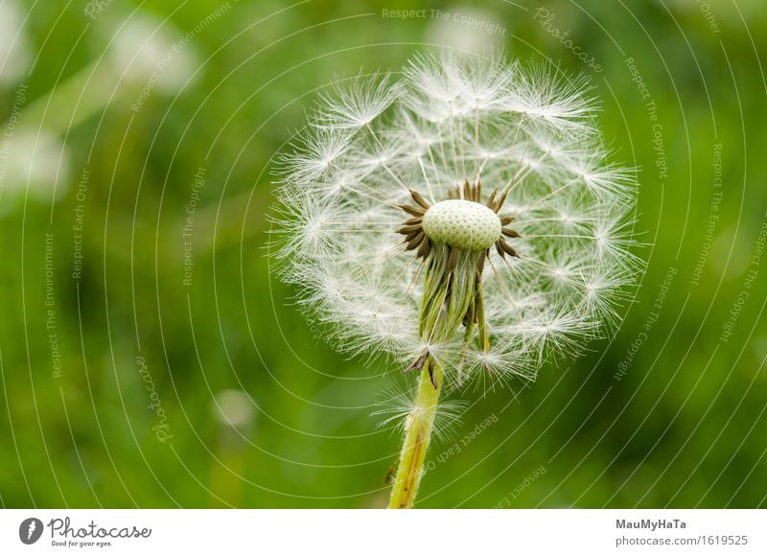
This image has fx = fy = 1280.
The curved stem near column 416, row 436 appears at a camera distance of 16.2 centimeters.
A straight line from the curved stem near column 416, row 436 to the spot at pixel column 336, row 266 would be 3.3 centimeters long.
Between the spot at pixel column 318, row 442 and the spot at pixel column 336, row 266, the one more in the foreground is the spot at pixel column 336, row 266.
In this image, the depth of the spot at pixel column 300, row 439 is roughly 23.8 centimeters.
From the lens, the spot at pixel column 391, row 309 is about 18.2 centimeters away.
